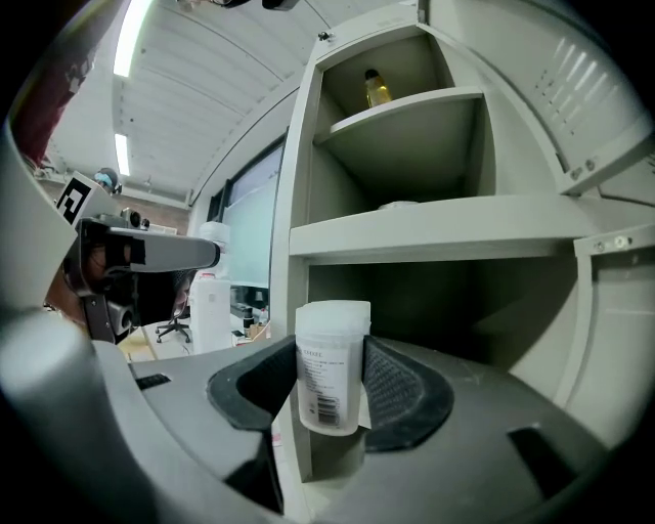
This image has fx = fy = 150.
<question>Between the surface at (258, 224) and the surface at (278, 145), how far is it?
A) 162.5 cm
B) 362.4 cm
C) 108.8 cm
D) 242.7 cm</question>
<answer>C)</answer>
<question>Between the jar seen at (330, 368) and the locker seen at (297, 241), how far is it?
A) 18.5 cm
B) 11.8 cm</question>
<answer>B)</answer>
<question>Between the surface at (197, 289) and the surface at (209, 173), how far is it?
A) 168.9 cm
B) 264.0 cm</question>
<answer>B)</answer>
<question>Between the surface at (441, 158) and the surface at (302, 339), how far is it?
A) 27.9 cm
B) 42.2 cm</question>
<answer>B)</answer>
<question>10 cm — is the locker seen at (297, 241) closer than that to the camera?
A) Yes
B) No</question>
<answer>B)</answer>
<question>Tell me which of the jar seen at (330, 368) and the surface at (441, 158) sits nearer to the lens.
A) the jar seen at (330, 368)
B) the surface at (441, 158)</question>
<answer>A)</answer>
